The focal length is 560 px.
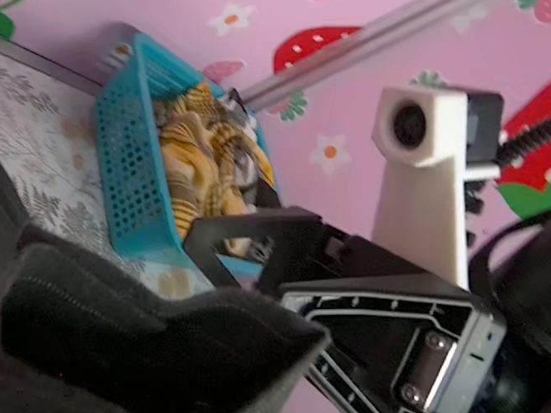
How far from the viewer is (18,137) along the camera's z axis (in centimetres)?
53.0

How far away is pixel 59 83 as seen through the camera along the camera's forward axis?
2.046ft

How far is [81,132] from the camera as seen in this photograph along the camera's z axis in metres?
0.632

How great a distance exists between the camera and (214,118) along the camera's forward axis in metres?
0.763

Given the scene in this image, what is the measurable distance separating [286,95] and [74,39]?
37.5cm

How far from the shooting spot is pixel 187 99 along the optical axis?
0.736m

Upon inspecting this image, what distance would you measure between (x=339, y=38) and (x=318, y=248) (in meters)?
0.615

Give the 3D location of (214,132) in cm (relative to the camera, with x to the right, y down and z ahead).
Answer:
(-8.9, -9.4, 75.4)

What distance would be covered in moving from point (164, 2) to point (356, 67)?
34.7cm

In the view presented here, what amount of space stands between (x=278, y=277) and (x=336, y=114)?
2.021ft

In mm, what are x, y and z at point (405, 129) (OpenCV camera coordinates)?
(56, -34, 271)

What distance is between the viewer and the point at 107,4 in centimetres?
59.8

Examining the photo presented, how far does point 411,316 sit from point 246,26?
580mm

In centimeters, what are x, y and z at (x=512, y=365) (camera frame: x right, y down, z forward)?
(11.0, 7.0, 31.4)

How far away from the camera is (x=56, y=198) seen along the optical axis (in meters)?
0.558

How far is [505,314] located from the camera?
311 millimetres

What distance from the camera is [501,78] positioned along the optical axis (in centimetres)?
79.9
